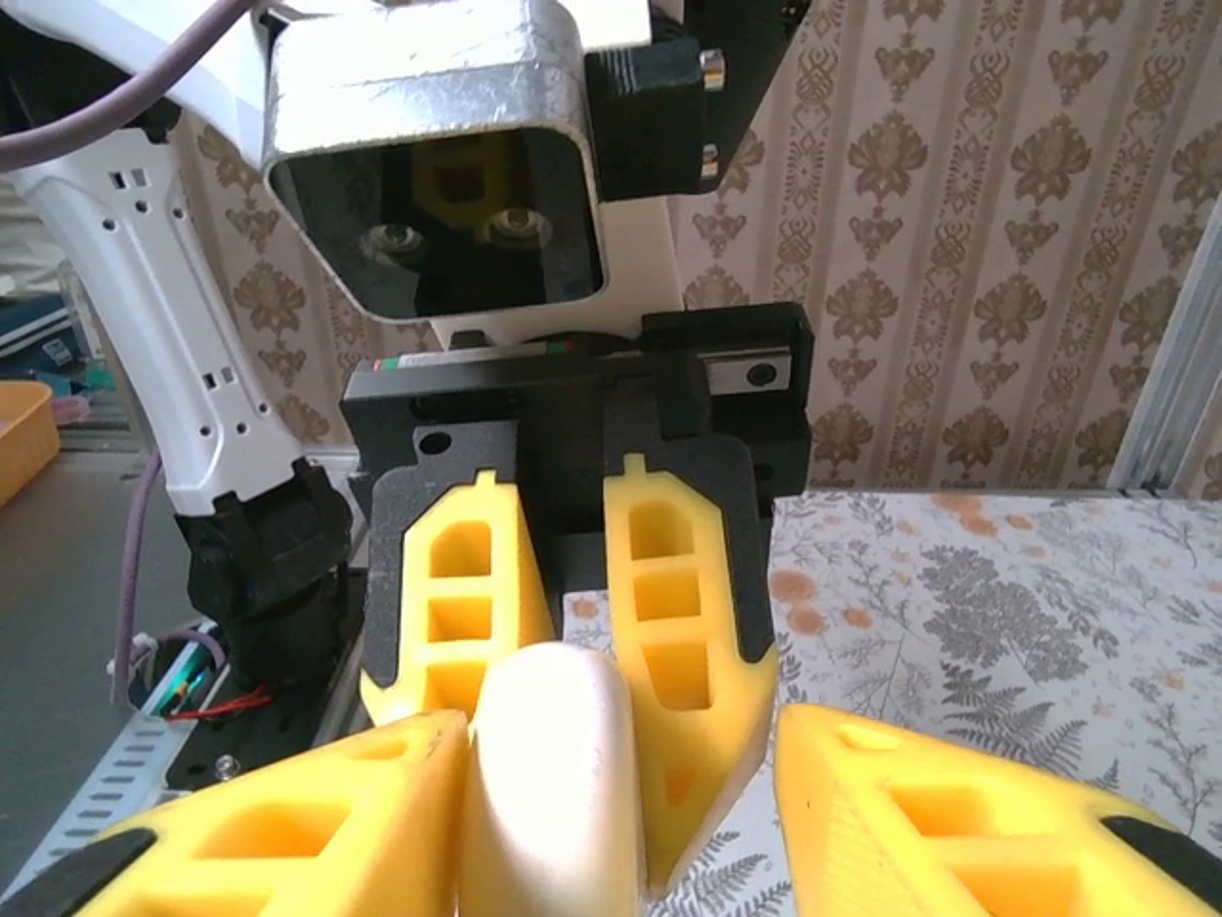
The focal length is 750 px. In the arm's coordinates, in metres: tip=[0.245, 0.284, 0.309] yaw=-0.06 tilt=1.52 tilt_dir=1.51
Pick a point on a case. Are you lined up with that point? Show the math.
Case: pixel (556, 767)
Spot straight below the gripper: (626, 742)
Gap right in the picture ≈ -0.008 m
Gap up in the picture ≈ -0.010 m
Picture right, in the arm's axes = (cos(yaw), sin(yaw)) = (cos(-0.06), sin(-0.06)) = (0.998, -0.060)
Picture up, in the arm's axes = (-sin(yaw), cos(yaw)) = (0.060, 0.998)
Move = gap right × picture right + gap up × picture up = -0.008 × (0.998, -0.060) + (-0.010) × (0.060, 0.998) = (-0.009, -0.010) m
Goal = tip + move = (0.245, 0.284) + (-0.009, -0.010) = (0.236, 0.274) m
Distance to move = √((-0.009)² + (-0.010)²) = 0.013 m
Lined up (within 0.02 m)? 0.013 < 0.02, so yes
